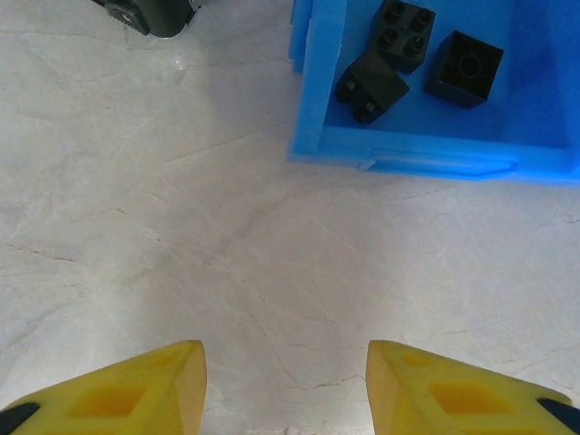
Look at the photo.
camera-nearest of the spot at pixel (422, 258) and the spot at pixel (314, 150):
The spot at pixel (314, 150).
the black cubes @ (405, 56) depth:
22.6 centimetres.
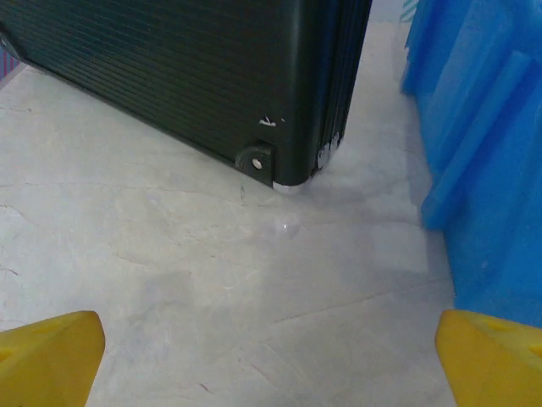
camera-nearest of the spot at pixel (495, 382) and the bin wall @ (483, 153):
The spot at pixel (495, 382).
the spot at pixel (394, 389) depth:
13.6 centimetres.
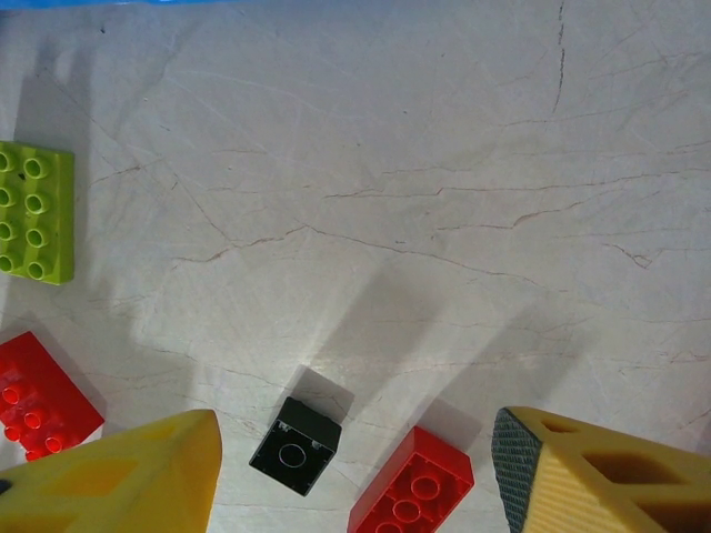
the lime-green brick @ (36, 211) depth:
19.7 centimetres.
